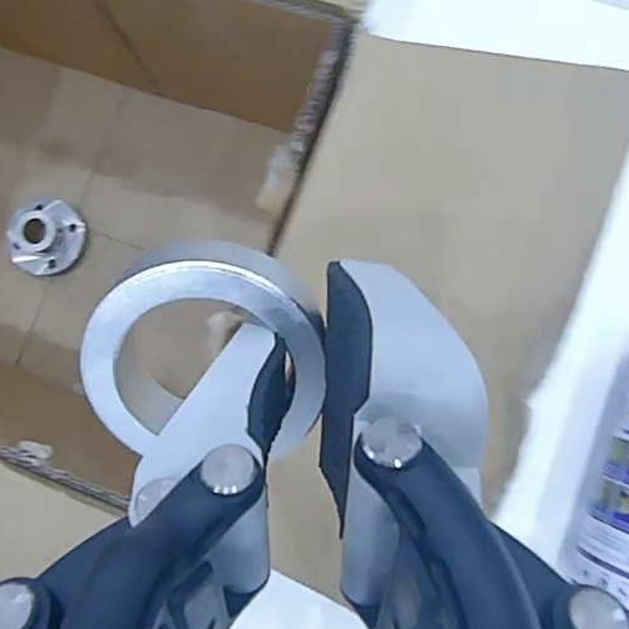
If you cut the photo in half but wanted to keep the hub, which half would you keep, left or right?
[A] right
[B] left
B
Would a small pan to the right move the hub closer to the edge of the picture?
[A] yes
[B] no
A
